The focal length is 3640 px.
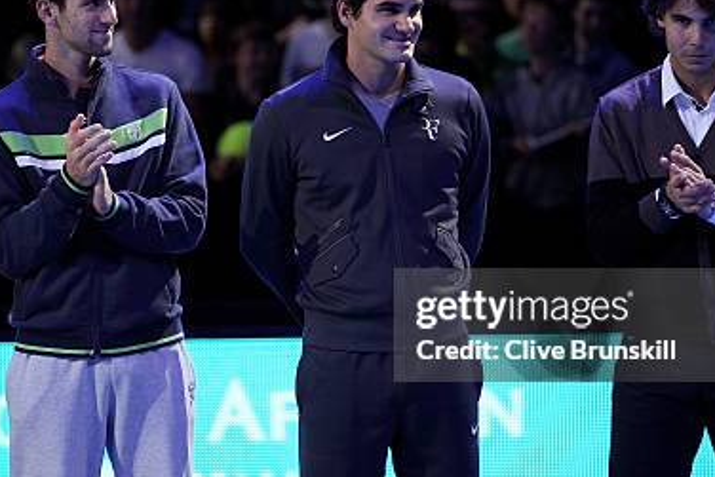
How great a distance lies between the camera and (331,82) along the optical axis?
959 cm

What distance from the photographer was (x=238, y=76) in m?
16.6

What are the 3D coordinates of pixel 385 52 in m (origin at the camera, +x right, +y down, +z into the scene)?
(0.07, -0.48, 9.42)

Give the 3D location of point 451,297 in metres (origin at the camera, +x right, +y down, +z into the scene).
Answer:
(0.24, 0.15, 9.36)

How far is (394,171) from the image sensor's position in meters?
9.37

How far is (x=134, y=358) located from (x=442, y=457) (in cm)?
82

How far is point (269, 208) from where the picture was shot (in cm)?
964

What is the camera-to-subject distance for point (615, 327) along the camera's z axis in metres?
12.1

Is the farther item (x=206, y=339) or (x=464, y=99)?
(x=206, y=339)

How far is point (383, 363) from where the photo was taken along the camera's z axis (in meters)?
9.26

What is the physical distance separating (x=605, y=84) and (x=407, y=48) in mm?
7138

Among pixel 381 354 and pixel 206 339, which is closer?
pixel 381 354

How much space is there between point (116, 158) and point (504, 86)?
7346mm

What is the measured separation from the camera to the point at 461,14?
56.8ft

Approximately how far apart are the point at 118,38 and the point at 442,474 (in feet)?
26.5

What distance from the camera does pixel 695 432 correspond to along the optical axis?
971cm

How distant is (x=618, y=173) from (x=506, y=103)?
259 inches

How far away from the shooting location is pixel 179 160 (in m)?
9.51

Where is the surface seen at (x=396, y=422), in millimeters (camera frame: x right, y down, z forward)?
(100, 472, 9314)

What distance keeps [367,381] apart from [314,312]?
31cm
